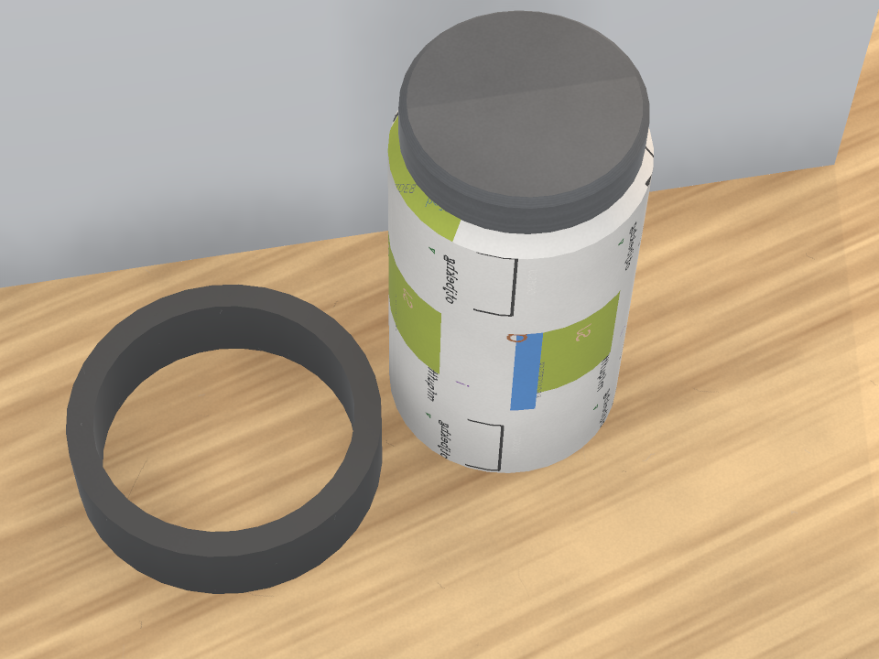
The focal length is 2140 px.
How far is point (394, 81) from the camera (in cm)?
62.5
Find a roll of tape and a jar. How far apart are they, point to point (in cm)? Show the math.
Roll of tape: at (203, 331), depth ≈ 65.3 cm
Jar: at (514, 236), depth ≈ 53.9 cm
Offset in the image plane ≈ 9.4 cm
Depth offset = 65.3 - 53.9 = 11.4 cm
Total distance = √(offset in the image plane² + depth offset²) = √(9.4² + 11.4²) = 14.8 cm
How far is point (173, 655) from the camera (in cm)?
60.8
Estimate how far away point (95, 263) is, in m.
0.673
